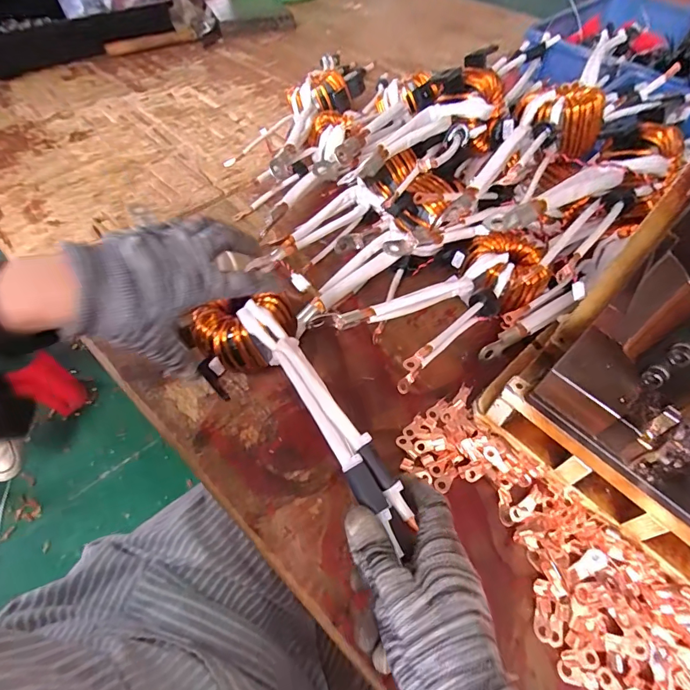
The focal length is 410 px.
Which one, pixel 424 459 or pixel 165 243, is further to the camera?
pixel 424 459

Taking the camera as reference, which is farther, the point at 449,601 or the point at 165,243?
the point at 165,243

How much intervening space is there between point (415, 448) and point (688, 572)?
206 millimetres

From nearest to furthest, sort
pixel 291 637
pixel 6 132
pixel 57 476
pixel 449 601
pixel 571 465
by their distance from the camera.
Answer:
1. pixel 449 601
2. pixel 571 465
3. pixel 291 637
4. pixel 6 132
5. pixel 57 476

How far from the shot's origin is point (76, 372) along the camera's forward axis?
121.5 centimetres

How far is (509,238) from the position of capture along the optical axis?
16.65 inches

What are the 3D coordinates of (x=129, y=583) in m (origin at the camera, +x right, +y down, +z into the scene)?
(-0.201, 0.223, 0.385)

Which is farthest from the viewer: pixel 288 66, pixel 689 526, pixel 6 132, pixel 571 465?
pixel 288 66

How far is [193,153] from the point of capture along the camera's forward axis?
60.1 centimetres

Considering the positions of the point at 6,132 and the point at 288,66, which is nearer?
the point at 6,132

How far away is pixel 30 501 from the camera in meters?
0.992

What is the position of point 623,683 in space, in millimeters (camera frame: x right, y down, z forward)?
(174, 211, 257)

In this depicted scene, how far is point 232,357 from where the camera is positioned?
349 millimetres

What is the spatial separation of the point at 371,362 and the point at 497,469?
0.143 meters

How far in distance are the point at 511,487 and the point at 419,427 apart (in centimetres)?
8.4

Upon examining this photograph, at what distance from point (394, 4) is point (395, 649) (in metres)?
1.173

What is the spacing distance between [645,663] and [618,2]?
1228mm

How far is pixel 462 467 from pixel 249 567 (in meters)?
0.239

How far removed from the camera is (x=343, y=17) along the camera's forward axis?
0.918m

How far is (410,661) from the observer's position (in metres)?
0.195

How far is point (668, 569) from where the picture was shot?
0.293 metres

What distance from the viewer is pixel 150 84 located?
73.1cm

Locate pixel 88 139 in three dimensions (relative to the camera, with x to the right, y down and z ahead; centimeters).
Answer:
(-38.3, -30.7, 61.6)
